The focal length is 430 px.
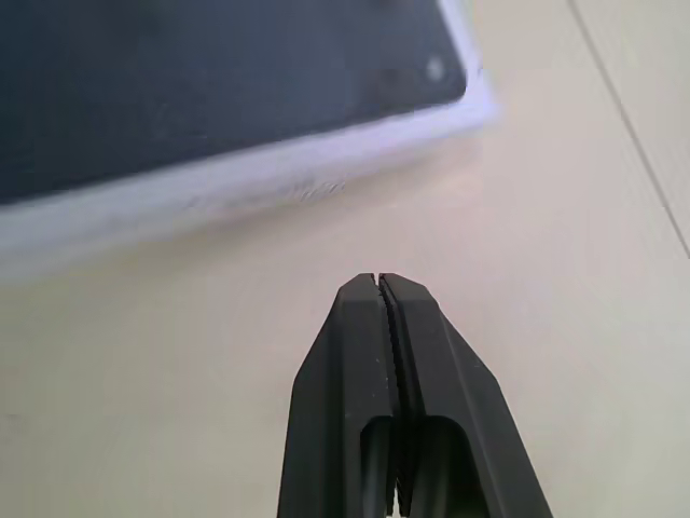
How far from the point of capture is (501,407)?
2.53 inches

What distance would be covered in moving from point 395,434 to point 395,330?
0.02m

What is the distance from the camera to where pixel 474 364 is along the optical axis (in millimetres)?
70

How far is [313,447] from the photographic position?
5.8 centimetres

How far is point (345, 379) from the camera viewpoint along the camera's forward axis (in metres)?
0.06

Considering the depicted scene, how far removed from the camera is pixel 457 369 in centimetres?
6.5

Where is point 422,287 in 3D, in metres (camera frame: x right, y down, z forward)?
(0.017, 0.006, 0.085)

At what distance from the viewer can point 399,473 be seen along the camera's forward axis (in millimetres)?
67

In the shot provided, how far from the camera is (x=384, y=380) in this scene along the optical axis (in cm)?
6.3

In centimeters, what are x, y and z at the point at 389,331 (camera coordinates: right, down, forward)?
(0.9, 1.3, 7.5)

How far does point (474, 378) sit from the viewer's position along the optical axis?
0.220 ft

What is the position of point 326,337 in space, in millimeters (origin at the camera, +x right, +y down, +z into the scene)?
(-2, 14, 74)

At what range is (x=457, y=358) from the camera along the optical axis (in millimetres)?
68
